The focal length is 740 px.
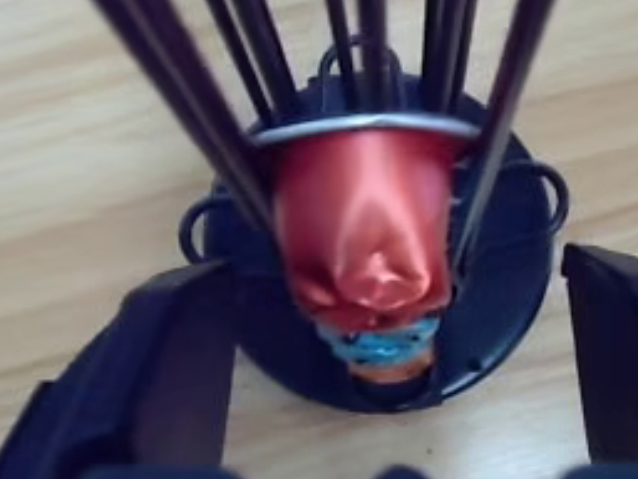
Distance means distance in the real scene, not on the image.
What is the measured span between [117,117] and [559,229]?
151 mm

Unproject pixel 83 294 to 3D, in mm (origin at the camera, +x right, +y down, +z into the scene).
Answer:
(-75, 18, 246)

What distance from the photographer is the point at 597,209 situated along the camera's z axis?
0.767ft

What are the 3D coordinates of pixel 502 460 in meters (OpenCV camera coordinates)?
(0.056, 0.068, 0.218)

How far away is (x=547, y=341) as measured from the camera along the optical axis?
0.739 ft

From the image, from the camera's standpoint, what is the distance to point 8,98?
26.6 cm

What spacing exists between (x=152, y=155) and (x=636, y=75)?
0.539ft

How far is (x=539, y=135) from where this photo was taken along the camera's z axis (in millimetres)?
242

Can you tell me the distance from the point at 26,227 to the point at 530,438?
17.5 centimetres

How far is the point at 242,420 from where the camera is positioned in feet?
0.755

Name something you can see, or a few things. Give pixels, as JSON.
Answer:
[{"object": "red capsule", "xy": [361, 227]}, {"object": "black capsule rack", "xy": [376, 165]}]

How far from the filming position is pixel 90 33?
0.269 meters

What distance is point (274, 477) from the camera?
0.225 m

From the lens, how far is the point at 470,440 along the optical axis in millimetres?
221
